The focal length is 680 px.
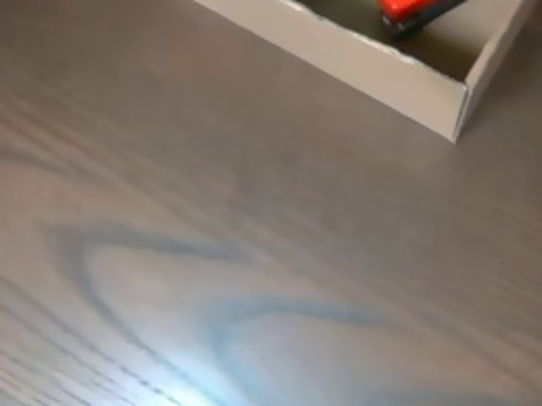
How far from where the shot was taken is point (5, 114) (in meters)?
0.420

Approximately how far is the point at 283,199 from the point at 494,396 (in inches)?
6.15

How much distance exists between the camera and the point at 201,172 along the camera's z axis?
392mm

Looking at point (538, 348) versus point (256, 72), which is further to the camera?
point (256, 72)

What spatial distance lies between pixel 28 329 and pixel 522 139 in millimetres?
297

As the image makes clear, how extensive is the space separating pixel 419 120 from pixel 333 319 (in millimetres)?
117

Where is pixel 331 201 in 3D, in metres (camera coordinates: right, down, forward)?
(0.034, 0.000, 0.375)

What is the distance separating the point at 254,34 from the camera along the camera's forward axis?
1.301 ft

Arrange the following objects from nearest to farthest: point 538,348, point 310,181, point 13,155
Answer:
1. point 538,348
2. point 310,181
3. point 13,155

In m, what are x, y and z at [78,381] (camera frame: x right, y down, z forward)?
(-0.107, 0.101, 0.390)

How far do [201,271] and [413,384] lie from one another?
0.132m

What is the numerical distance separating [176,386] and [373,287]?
122 millimetres

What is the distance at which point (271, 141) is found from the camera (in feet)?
1.269

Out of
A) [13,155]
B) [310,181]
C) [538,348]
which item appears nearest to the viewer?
[538,348]

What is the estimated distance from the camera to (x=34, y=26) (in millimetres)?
424

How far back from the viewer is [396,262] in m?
0.364

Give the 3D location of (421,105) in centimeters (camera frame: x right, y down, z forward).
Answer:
(7.4, -4.7, 32.7)

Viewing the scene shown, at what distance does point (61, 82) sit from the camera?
0.416m

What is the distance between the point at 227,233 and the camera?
0.385m

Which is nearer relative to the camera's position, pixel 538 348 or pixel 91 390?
pixel 538 348

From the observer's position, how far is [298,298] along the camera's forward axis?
372 millimetres

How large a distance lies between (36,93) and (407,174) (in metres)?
0.221
